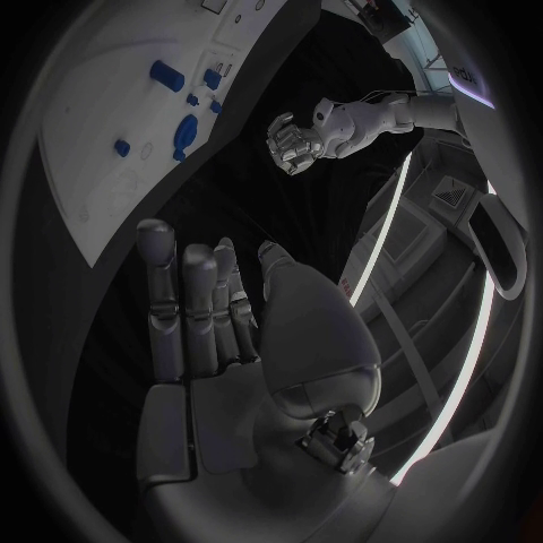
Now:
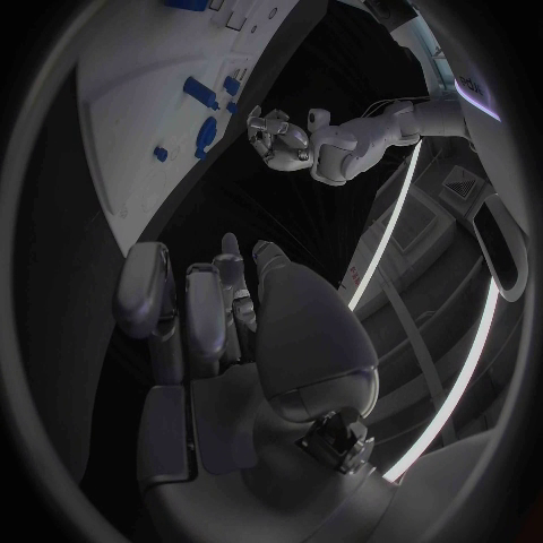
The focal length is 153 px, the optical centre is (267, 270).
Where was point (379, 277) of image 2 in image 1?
[371, 289]
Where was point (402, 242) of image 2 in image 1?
[393, 253]
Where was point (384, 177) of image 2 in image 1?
[375, 187]
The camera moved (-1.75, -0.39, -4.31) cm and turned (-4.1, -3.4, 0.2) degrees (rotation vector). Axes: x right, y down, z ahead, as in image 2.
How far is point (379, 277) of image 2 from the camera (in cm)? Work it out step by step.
Same point in image 1: (371, 289)
Lens distortion: too large to triangulate
Depth by eye ~ 166.9 cm
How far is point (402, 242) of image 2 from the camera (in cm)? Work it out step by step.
Same point in image 1: (393, 253)
Lens distortion: too large to triangulate
Depth by eye ~ 168.0 cm
